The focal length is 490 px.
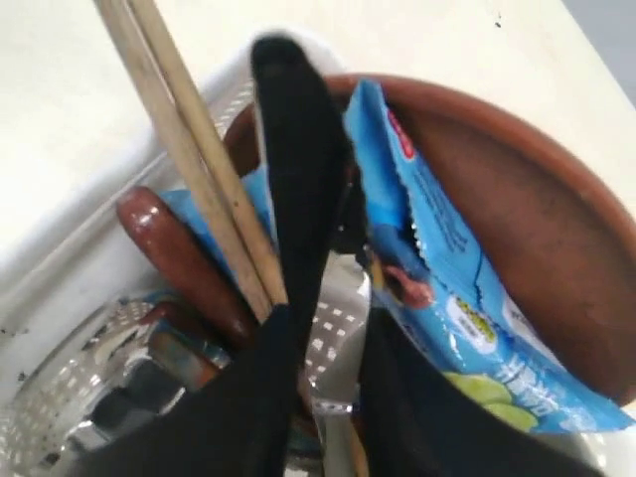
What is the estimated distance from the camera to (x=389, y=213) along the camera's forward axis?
0.372ft

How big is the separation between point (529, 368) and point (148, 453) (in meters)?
0.110

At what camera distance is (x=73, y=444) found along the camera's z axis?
122mm

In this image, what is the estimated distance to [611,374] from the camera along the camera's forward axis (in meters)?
0.143

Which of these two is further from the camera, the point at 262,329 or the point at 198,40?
the point at 198,40

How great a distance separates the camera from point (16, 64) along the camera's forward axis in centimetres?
18.2

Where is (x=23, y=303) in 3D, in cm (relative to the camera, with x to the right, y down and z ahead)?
(-10.6, 3.1, 17.8)

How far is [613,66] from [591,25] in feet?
0.113

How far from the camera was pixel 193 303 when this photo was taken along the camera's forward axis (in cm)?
14.5

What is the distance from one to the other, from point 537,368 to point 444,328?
0.033 metres

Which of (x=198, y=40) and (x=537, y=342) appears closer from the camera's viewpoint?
(x=537, y=342)

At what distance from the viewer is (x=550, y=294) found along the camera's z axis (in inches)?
5.50

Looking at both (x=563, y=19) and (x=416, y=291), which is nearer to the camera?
(x=416, y=291)

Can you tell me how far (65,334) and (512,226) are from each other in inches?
6.28

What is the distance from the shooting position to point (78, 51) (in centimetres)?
19.2

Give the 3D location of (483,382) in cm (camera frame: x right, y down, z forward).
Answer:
(4.5, 4.4, 13.4)

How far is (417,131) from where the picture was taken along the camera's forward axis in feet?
0.381

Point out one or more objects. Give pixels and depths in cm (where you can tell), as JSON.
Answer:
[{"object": "chips packet", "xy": [437, 268], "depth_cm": 12.3}, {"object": "steel knife", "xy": [343, 343]}]
